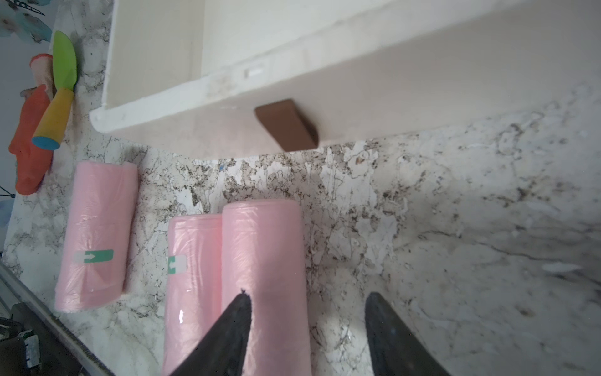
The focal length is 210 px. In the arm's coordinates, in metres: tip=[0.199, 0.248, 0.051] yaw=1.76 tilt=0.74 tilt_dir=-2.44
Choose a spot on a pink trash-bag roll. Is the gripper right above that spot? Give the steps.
Pink trash-bag roll: at (105, 185)
Going straight down, the gripper lands at: (332, 282)
Error right in the image ~ -0.214 m
Error up in the image ~ 0.066 m
Image right, in the arm's axes = (cos(yaw), sin(yaw)) = (cos(1.76), sin(1.76)) = (-0.188, 0.982)
Image up, in the arm's axes = (-sin(yaw), cos(yaw)) = (-0.982, -0.188)
Move = error right * image right + error up * image up = -0.214 * (-0.188, 0.982) + 0.066 * (-0.982, -0.188) = (-0.025, -0.223) m
New position = tip + move = (0.199, 0.248) + (-0.025, -0.223) = (0.174, 0.025) m
Distance to move = sqrt((-0.025)**2 + (-0.223)**2) = 0.224 m
Lined up (within 0.02 m)? 0.224 >= 0.02, so no
